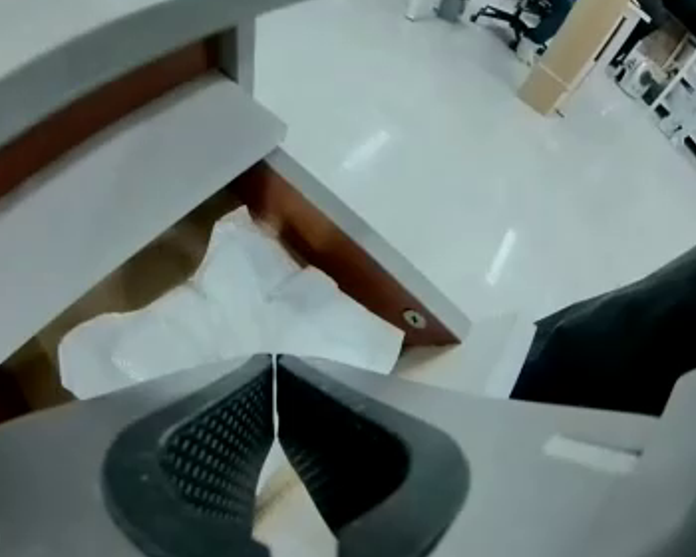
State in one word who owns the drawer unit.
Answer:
Unknown
Guess how far the flat grey panel at x=62, y=247 is from the lens.
Answer:
Somewhere near 0.065 m.
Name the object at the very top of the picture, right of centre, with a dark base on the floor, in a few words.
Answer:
An office chair
Depth to the spot at pixel x=102, y=138, please.
Answer:
Maybe 0.074 m.
How far from the camera would you say the spot at pixel x=529, y=253 is?
Answer:
I'd estimate 1.046 m.
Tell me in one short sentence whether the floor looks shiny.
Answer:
Yes, the floor looks shiny.
For the log: distance between the spot at pixel x=482, y=2 and the flat grey panel at x=62, y=247?
Answer:
Looks like 3.320 m.
